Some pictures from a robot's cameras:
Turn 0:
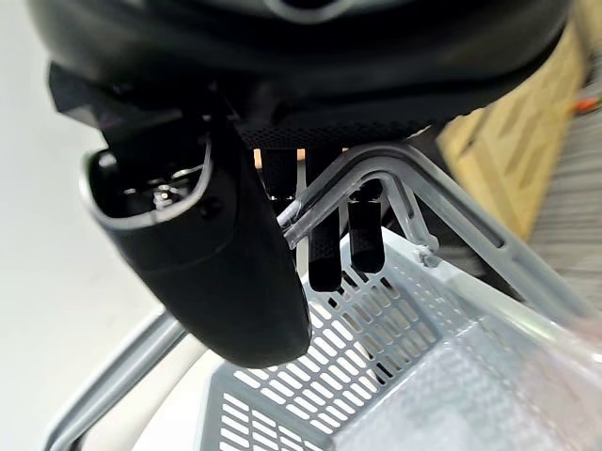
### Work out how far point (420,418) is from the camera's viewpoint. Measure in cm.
27.8 centimetres.

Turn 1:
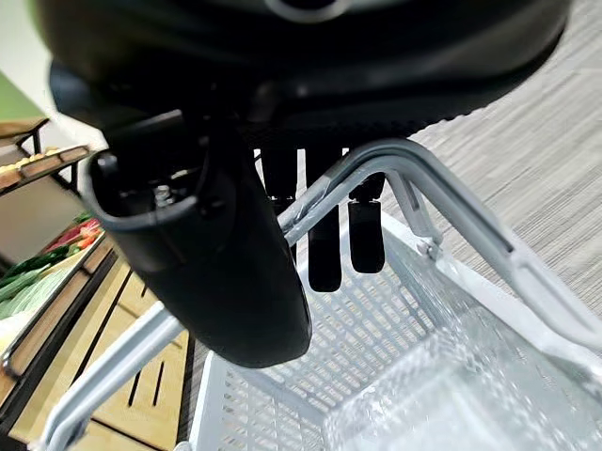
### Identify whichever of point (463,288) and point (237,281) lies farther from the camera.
Point (463,288).

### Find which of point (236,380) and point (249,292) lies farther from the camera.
Point (236,380).

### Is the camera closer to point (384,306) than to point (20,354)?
Yep.

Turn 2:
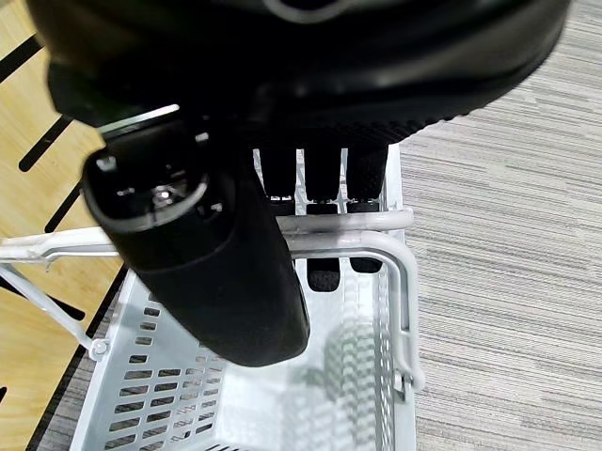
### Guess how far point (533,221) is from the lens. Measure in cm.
76.8 centimetres.

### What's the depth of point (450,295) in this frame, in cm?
65.7 centimetres.

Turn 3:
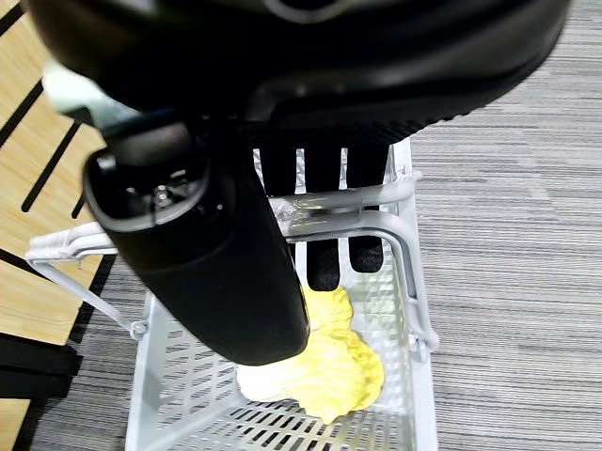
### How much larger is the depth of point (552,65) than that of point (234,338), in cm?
85.9 centimetres.

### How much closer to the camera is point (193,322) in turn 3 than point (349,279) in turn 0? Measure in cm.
29.2 centimetres.

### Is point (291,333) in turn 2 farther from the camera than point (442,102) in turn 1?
Yep.

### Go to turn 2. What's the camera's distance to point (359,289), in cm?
47.5 centimetres.

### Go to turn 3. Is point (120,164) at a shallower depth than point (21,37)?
Yep.

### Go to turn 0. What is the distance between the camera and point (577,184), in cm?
88.2 centimetres.

